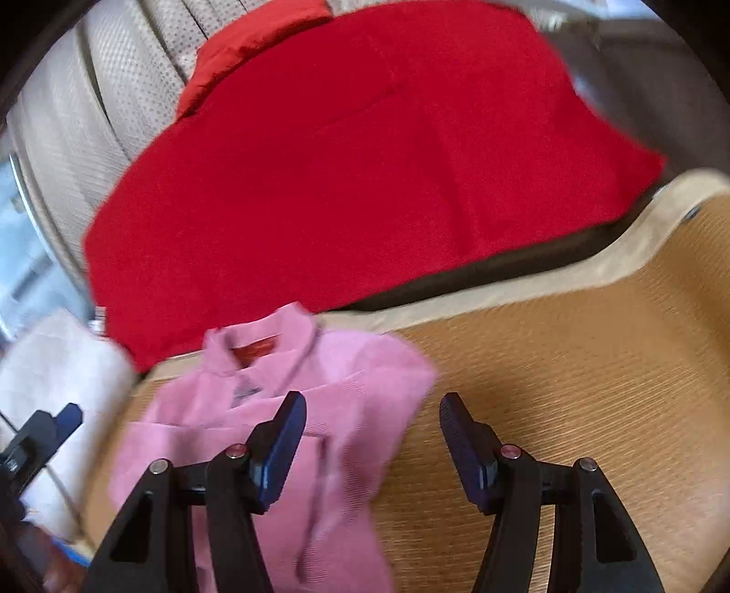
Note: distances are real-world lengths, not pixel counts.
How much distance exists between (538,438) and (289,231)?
1.275ft

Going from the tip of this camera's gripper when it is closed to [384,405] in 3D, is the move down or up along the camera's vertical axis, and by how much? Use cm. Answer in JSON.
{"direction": "down", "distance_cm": 2.9}

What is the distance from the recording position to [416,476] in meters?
0.182

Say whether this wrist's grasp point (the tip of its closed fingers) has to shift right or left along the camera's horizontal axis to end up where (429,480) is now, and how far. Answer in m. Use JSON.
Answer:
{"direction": "right", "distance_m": 0.042}

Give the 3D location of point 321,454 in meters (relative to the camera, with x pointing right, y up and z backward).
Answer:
(-0.037, -0.104, -0.197)

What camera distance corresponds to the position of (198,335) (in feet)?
1.503

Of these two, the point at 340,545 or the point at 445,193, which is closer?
the point at 340,545

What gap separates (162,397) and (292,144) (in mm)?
446

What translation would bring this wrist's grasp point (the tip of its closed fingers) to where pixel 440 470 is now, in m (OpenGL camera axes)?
(0.051, -0.073, -0.050)

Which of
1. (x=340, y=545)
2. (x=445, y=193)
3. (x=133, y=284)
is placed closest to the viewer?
(x=340, y=545)

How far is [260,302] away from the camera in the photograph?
1.358 feet

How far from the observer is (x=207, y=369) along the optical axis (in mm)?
353

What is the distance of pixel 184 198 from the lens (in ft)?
1.404

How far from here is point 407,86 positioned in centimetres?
30.0

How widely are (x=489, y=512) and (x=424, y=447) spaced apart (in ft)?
0.466

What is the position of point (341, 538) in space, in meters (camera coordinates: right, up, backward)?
(-0.020, -0.157, -0.156)

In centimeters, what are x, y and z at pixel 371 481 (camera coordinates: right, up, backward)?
(0.2, -11.8, -18.2)

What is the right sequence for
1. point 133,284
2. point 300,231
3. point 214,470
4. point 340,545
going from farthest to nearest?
point 133,284, point 300,231, point 340,545, point 214,470

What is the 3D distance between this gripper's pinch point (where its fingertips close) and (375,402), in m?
0.086

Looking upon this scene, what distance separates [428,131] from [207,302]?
45.0 cm

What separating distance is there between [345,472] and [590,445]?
0.611ft

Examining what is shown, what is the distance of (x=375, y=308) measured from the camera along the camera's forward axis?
0.367 metres

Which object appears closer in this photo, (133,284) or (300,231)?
(300,231)

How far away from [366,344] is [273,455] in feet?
0.640

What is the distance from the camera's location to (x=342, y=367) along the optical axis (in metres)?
0.262

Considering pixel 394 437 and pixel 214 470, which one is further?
pixel 394 437

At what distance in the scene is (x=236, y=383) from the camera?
29.9 centimetres
